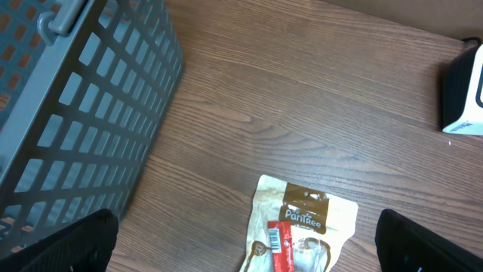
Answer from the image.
Q: As seen in the frame, on which horizontal side of the white scanner at (x=464, y=94) are the fingertips? Answer in JSON.
A: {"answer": "left"}
Q: Which direction in the image should the basket at (x=84, y=99) move to be in line with the gripper? Say right or left. Answer in JSON.
A: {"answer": "right"}
Q: Is the white scanner at (x=464, y=94) closer to the camera or farther from it than the basket at (x=84, y=99)? Answer in JSON.
A: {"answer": "farther"}
